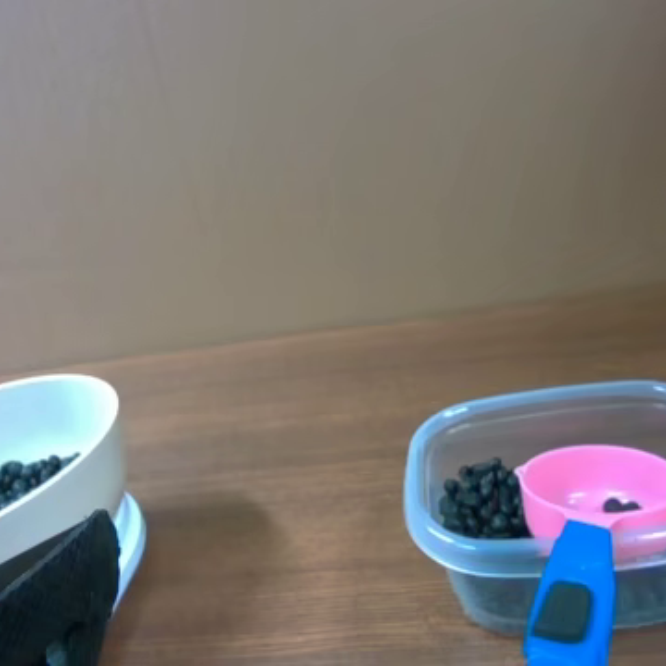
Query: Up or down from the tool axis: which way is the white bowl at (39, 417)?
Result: Go down.
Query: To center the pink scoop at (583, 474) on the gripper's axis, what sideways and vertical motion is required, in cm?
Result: You'd move 8.8cm right and 12.4cm down.
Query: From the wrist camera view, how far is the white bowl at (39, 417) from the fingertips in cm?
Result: 37.9cm, roughly.
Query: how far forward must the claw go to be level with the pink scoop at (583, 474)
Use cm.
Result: Looks like 17.9cm.
